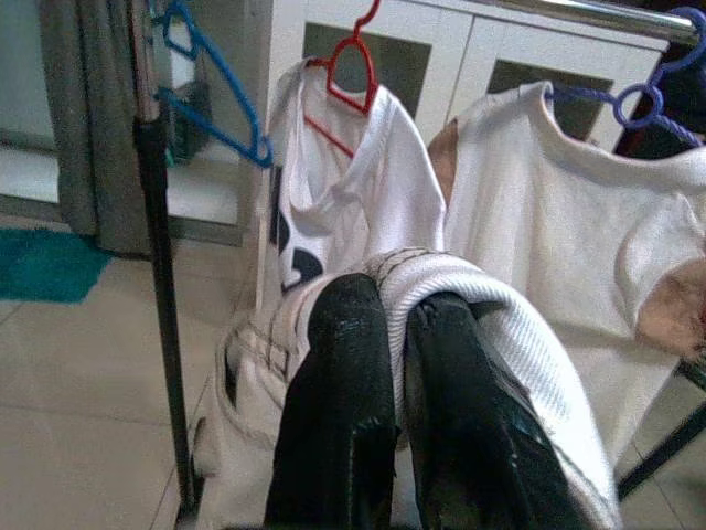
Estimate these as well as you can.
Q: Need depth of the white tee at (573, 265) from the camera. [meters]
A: about 0.507 meters
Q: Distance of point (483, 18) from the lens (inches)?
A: about 31.3 inches
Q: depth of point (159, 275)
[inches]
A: about 19.5 inches
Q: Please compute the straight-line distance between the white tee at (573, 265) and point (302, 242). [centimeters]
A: about 30.4 centimeters
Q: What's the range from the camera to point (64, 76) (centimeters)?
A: about 106.6 centimeters
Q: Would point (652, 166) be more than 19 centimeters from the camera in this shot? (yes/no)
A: yes
